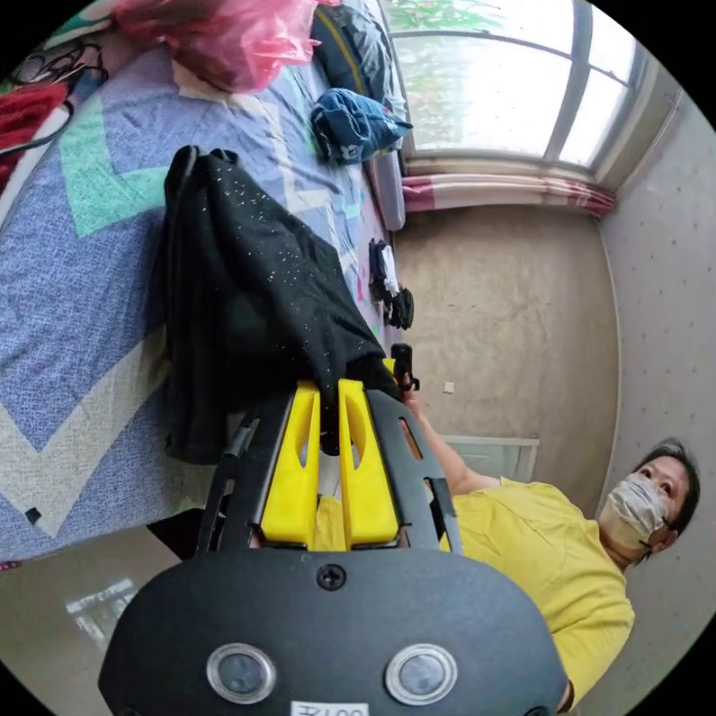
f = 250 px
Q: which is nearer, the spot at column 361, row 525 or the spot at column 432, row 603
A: The spot at column 432, row 603
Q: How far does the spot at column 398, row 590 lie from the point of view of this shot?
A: 0.039 m
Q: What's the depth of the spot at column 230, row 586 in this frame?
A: 0.036 m
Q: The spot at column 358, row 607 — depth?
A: 0.036 m
